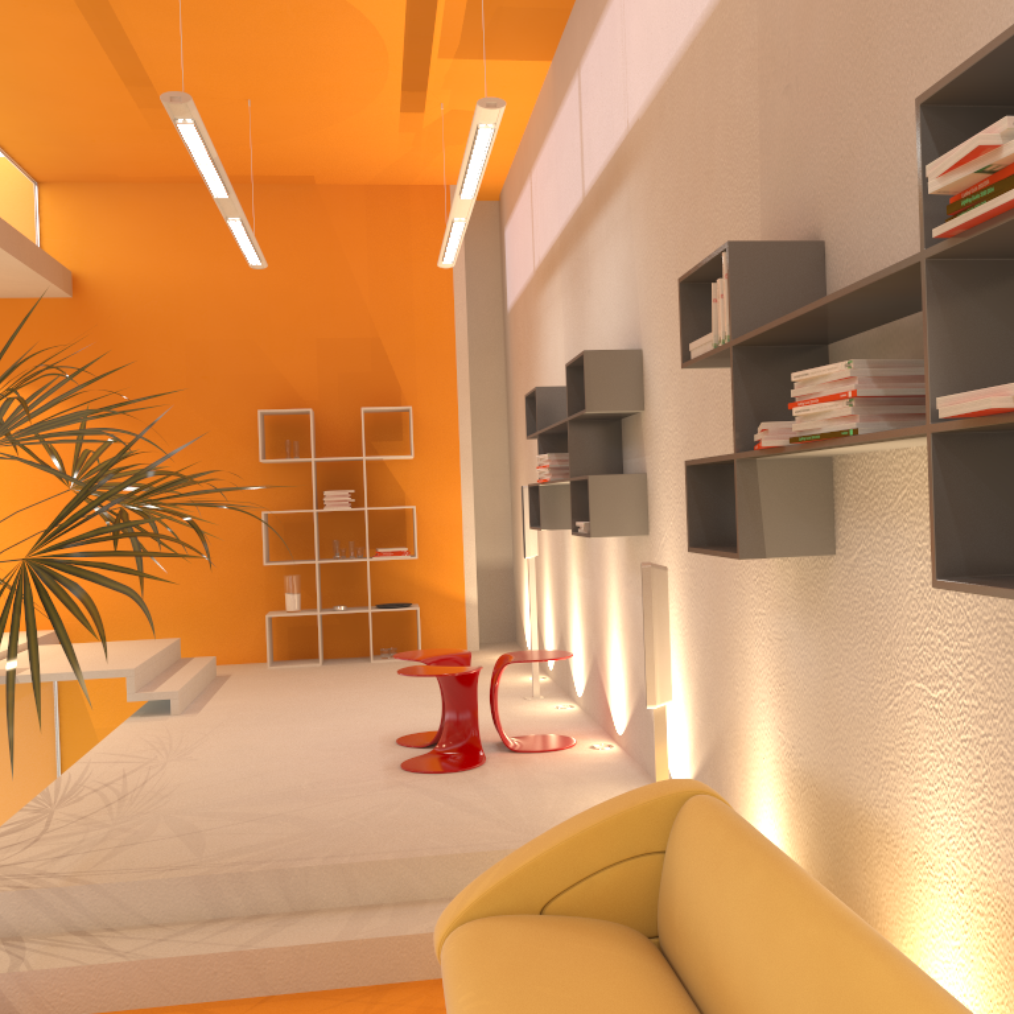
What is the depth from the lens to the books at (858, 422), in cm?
234.3
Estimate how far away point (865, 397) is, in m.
2.32
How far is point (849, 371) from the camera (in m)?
2.33
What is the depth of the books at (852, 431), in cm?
233.0
